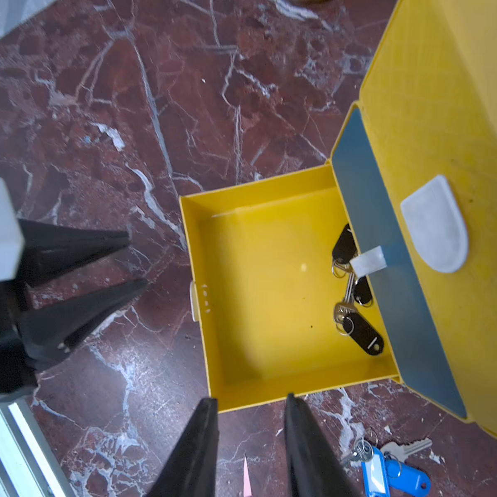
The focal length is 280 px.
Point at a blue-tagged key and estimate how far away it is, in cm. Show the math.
Location: (387, 473)
Endpoints: (363, 472), (423, 472)
Span in the image = 423 − 363 = 60 px
Physical span ≈ 5.9 cm
Distance from the camera = focal length × physical span / span in the image = 280 × 5.9 / 60 = 27.5 cm
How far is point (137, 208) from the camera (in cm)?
33.4
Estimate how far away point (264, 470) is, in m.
0.281
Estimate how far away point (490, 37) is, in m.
0.091
